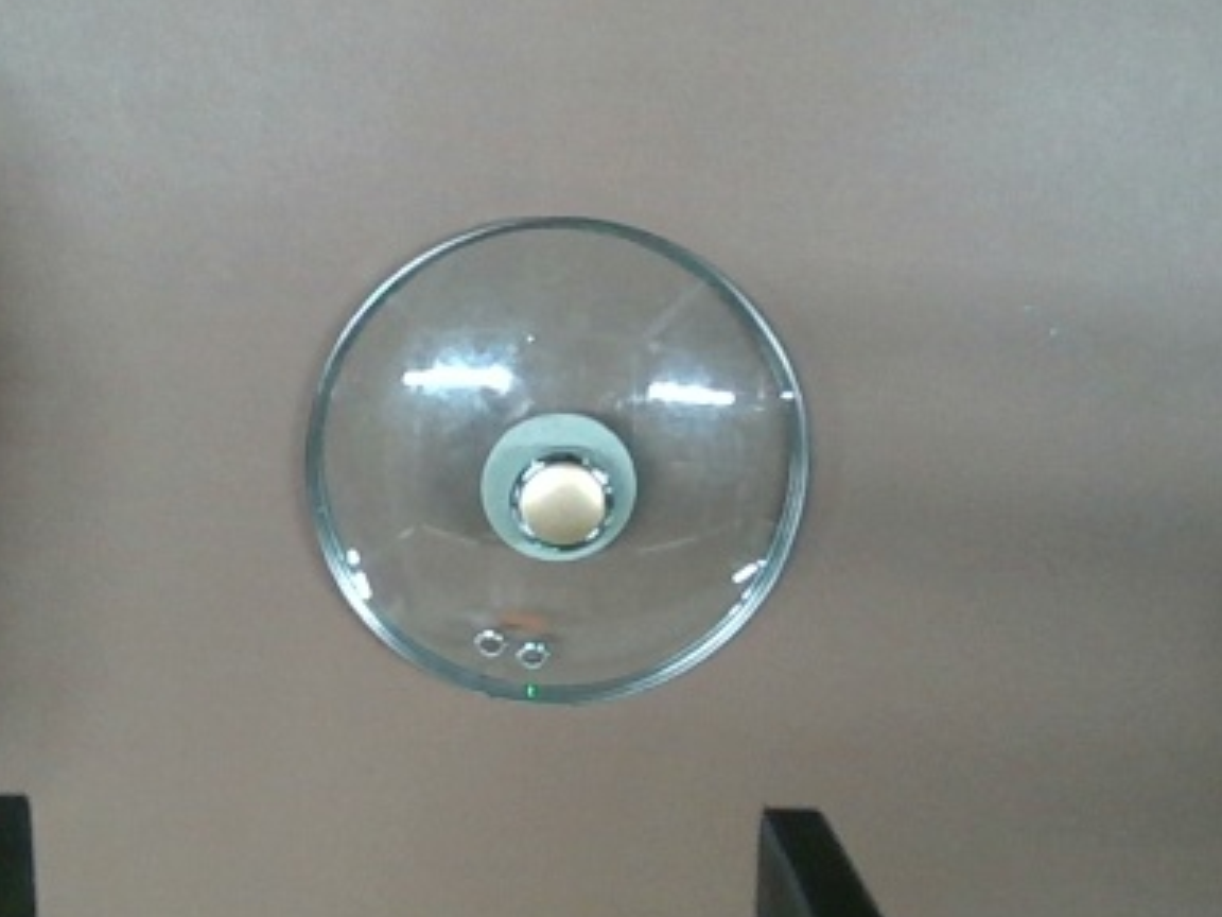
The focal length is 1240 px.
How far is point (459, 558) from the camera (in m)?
0.606
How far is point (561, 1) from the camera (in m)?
0.560
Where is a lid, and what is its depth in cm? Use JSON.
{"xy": [561, 466], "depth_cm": 54.2}
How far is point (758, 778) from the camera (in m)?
0.630
